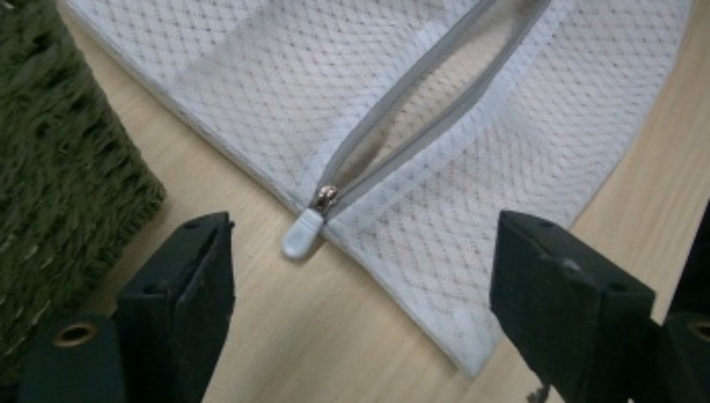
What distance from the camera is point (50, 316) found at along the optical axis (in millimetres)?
133

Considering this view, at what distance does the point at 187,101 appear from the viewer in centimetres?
18.2

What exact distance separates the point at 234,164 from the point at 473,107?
0.346 feet

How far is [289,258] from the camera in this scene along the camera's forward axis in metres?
0.17

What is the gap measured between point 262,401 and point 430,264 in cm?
7.7

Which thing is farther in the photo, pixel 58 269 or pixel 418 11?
pixel 418 11

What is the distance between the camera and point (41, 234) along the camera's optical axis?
11.2cm

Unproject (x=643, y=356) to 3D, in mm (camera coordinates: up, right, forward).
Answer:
(-24, 44, 70)

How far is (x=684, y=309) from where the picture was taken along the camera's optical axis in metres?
0.24

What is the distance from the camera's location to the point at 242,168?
0.18 meters

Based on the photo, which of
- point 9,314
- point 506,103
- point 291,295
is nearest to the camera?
point 9,314

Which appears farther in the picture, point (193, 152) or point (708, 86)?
point (708, 86)

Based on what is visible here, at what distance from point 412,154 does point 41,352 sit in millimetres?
143

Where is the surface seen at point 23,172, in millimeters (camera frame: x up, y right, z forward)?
(7, -79, 101)

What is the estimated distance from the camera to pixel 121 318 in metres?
0.06

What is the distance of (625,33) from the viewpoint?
23.0 centimetres

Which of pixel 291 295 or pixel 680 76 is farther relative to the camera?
pixel 680 76

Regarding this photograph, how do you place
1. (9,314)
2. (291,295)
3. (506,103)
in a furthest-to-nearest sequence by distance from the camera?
(506,103) → (291,295) → (9,314)

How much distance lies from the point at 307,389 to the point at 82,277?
8.4 centimetres

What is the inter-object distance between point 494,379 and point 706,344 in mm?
107

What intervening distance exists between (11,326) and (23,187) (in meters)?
0.05

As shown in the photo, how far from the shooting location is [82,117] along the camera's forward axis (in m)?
0.11

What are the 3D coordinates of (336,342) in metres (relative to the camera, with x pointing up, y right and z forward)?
(-0.050, -0.007, 0.156)
